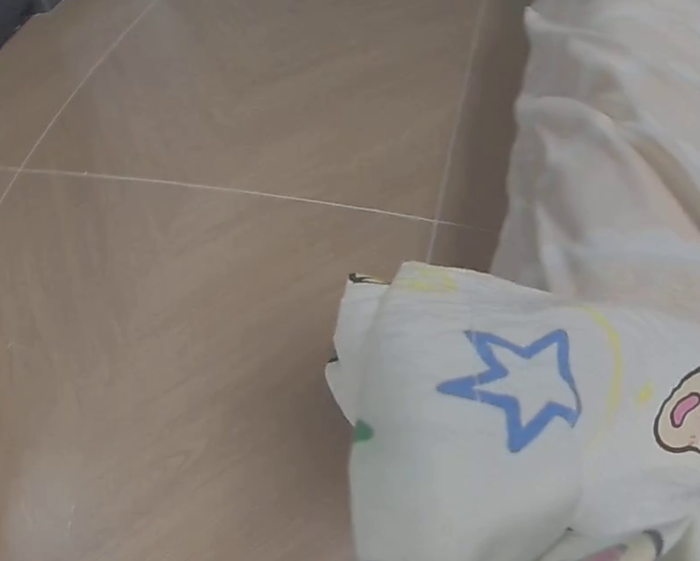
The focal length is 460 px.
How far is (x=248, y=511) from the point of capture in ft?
1.720

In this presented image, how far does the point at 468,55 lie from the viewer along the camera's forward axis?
0.898 meters

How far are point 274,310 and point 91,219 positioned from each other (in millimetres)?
381

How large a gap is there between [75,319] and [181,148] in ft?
1.090

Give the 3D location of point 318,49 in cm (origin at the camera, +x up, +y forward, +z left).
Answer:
(47.2, 92.8, 8.5)

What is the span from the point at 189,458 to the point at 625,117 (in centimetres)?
58.5

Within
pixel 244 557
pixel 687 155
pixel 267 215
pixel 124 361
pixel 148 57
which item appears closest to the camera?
pixel 687 155

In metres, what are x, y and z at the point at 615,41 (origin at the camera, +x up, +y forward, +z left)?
(0.169, 0.257, -0.167)

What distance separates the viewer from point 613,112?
0.223 m

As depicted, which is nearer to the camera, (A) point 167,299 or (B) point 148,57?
(A) point 167,299

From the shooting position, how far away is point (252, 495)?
0.533m

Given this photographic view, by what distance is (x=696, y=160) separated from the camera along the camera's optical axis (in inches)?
7.22

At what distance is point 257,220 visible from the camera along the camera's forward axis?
28.50 inches

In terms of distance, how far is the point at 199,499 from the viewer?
536mm

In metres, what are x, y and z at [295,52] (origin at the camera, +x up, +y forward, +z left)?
(0.464, 0.929, 0.131)

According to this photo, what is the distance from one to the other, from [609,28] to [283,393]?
1.727 feet

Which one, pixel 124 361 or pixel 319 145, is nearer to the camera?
pixel 124 361

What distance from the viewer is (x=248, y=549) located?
19.82 inches

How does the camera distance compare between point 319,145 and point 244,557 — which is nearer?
point 244,557

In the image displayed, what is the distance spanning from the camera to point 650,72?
0.743ft

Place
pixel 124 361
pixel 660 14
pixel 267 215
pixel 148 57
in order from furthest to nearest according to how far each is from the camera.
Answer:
pixel 148 57 → pixel 267 215 → pixel 124 361 → pixel 660 14

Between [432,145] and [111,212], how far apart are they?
1.795 ft

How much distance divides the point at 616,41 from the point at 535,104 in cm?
7.7
